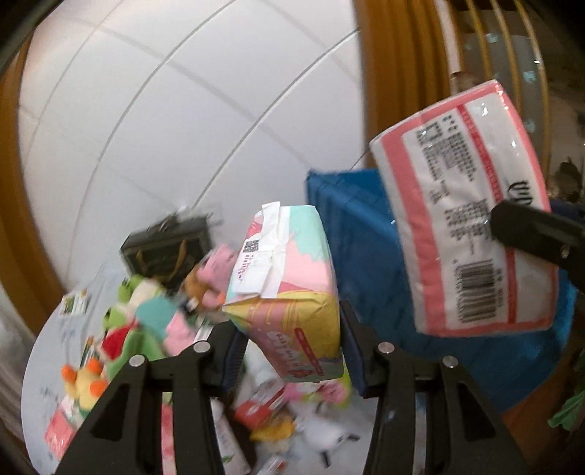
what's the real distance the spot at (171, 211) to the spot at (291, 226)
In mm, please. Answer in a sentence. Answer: The 3D distance between the spot at (171, 211) and the spot at (291, 226) comes to 703 mm.
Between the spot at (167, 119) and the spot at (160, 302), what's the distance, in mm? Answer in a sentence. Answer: As the crow flies, the spot at (167, 119) to the spot at (160, 302) is 548 mm.
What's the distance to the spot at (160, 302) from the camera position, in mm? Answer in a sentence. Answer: From where the picture was taken, the spot at (160, 302) is about 361 mm away.
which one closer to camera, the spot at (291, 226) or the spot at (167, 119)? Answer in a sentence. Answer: The nearer to the camera, of the spot at (291, 226) and the spot at (167, 119), is the spot at (291, 226).
